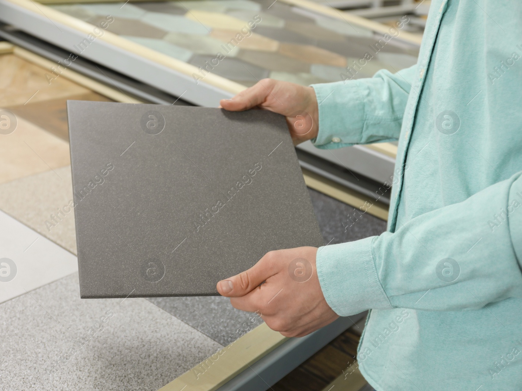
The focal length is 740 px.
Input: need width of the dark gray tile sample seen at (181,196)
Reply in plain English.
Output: 30.7 cm
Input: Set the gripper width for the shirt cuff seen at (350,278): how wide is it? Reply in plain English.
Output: I'd put it at 6.7 cm.
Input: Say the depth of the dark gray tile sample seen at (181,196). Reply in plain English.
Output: Looks like 97.7 cm.
